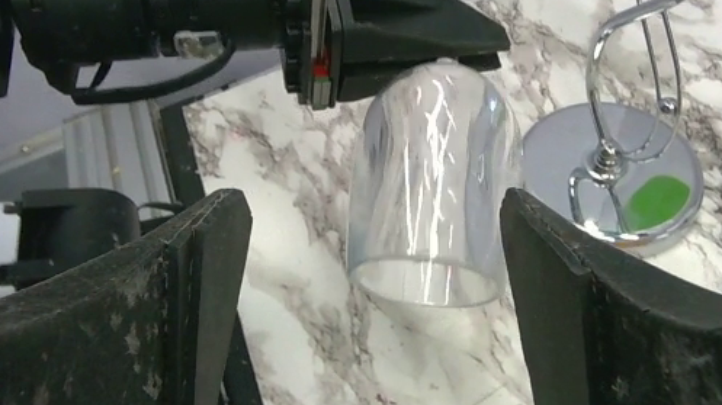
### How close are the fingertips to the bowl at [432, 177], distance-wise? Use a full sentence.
The Euclidean distance from the gripper fingertips to the bowl at [432, 177] is 7.3 centimeters.

